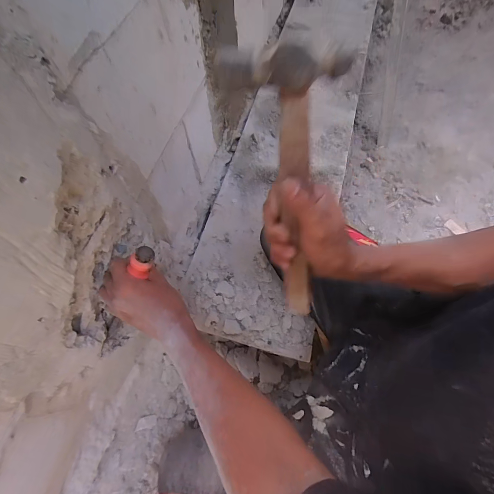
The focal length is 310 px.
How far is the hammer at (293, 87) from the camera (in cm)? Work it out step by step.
Edge pixels: (337, 47), (291, 311)
True size across the view: about 27.4 cm
Size in pixels = sqrt((337 - 291)^2 + (311 - 47)^2) = 268 px
Distance = focal length * true size / size in pixels = 310 * 27.4 / 268 = 31.7 cm
